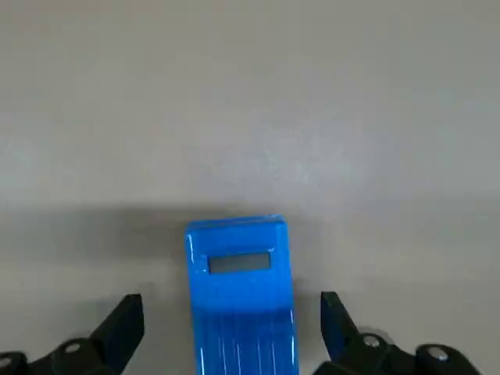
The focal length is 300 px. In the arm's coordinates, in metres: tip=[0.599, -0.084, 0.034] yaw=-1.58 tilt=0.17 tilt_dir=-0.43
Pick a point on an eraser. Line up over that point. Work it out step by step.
Eraser: at (240, 294)
Where the gripper would land: (234, 294)
Gap right in the picture ≈ 0.003 m
Gap up in the picture ≈ 0.003 m
Picture right, in the arm's axes = (cos(yaw), sin(yaw)) = (cos(-1.58), sin(-1.58)) = (-0.009, -1.000)
Picture up, in the arm's axes = (-sin(yaw), cos(yaw)) = (1.000, -0.009)
Move = gap right × picture right + gap up × picture up = 0.003 × (-0.009, -1.000) + 0.003 × (1.000, -0.009) = (0.003, -0.003) m
New position = tip + move = (0.599, -0.084) + (0.003, -0.003) = (0.602, -0.087) m
Length of the move = √(0.003² + (-0.003)²) = 0.004 m
Lined up before the move (within 0.02 m)? 0.004 < 0.02, so yes
